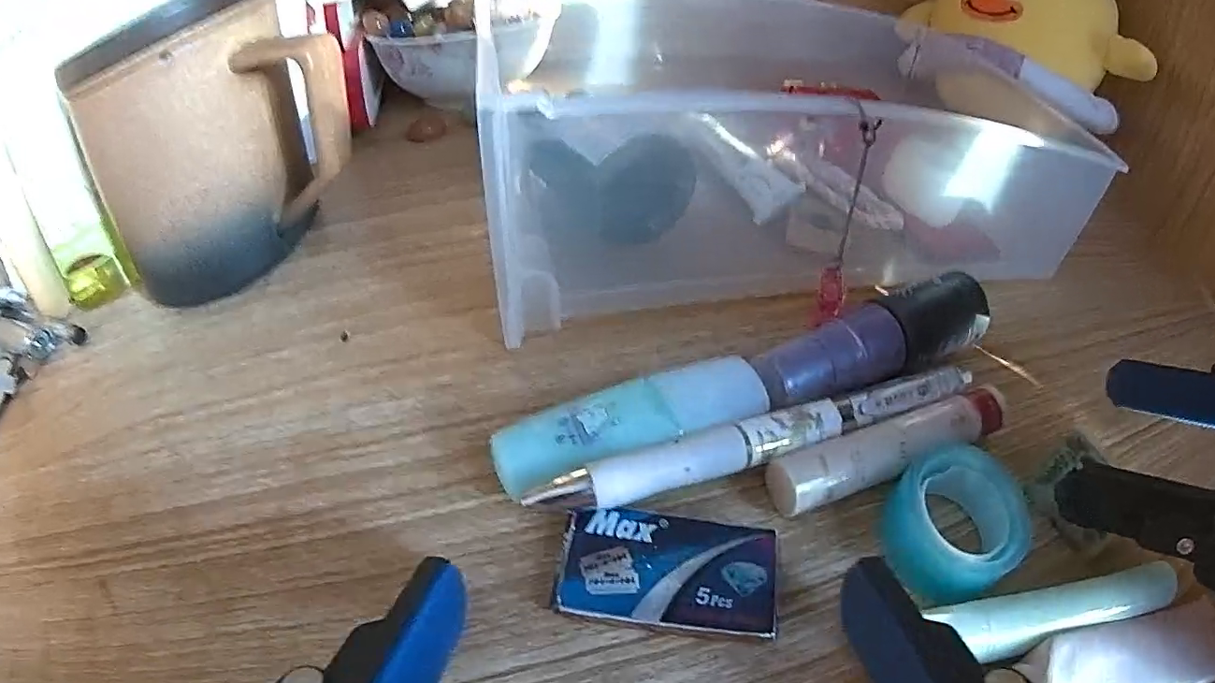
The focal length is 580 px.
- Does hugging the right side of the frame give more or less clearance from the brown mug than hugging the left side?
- more
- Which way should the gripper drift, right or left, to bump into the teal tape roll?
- right
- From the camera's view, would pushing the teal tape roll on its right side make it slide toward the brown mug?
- yes
